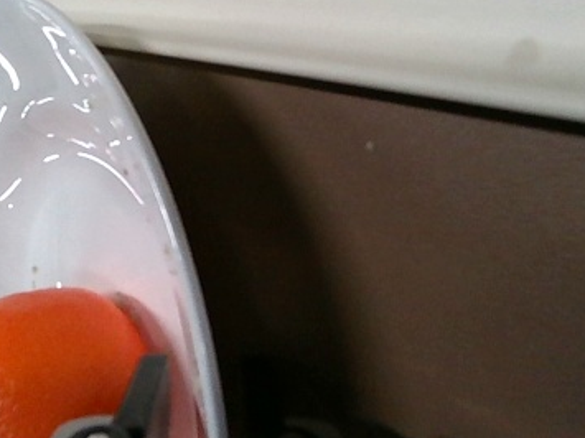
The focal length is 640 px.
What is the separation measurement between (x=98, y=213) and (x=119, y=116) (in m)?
0.078

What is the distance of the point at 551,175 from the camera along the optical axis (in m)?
0.100

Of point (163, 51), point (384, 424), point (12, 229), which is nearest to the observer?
point (384, 424)

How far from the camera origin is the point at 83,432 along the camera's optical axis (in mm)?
122

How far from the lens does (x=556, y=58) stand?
0.095 m

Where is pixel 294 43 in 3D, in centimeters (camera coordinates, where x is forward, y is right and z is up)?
(13.2, 0.0, 3.7)

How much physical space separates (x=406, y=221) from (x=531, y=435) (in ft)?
0.133

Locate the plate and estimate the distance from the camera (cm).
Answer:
(33,163), 21.3 cm

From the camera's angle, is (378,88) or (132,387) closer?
(378,88)

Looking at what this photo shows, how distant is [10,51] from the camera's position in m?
0.185

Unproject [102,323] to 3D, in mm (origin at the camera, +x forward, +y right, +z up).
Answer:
(164, -49, -27)

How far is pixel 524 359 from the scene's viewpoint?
4.24 inches

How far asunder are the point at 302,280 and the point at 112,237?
0.072 metres

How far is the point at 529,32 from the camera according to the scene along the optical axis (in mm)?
97

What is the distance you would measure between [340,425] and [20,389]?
73 mm

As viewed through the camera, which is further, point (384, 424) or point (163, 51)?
point (163, 51)

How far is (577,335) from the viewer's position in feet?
0.331

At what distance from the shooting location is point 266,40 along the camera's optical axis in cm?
13.8
